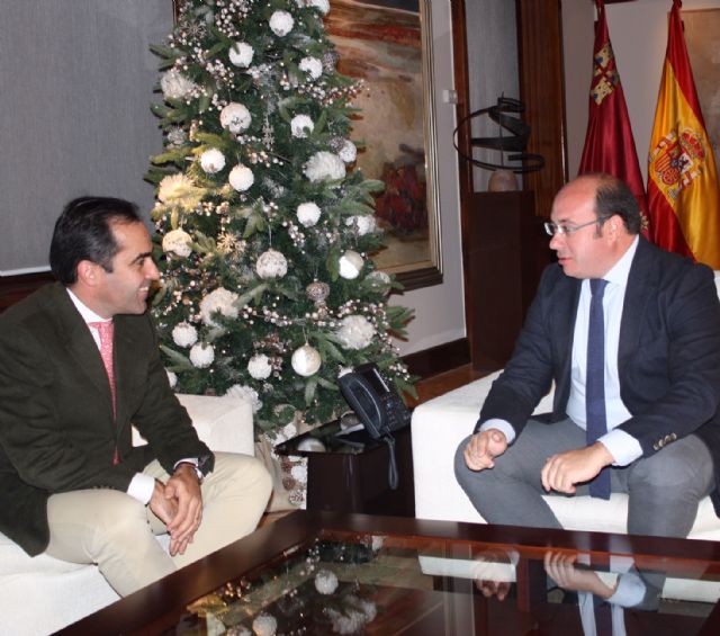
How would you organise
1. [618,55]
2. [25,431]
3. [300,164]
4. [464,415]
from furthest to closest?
[618,55], [300,164], [464,415], [25,431]

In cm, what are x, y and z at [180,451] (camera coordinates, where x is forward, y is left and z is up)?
(294, 48, -36)

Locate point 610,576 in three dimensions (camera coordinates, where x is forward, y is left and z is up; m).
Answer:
(2.11, -0.49, -0.50)

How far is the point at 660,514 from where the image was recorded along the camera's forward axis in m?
2.70

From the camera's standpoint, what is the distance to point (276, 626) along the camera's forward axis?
2037 mm

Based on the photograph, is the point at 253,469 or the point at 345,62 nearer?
the point at 253,469

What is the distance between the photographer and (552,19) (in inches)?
330

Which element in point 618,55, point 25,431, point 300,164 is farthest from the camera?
point 618,55

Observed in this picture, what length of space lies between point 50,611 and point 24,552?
16cm

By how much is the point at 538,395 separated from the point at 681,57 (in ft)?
17.5

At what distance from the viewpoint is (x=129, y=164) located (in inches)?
193

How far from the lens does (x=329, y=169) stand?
4418 millimetres

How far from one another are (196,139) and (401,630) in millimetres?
2833

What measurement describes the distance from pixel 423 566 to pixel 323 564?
22 cm

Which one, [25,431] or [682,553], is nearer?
[682,553]

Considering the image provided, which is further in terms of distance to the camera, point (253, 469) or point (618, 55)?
point (618, 55)

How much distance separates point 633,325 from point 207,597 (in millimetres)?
1412

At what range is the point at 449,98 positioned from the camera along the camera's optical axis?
24.4 ft

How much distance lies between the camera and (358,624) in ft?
6.75

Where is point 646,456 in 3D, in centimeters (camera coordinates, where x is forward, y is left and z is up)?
(274, -72, -35)

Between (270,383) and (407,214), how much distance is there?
273 cm

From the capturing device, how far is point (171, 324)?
4.55 m

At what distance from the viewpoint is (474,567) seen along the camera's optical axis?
2230 mm
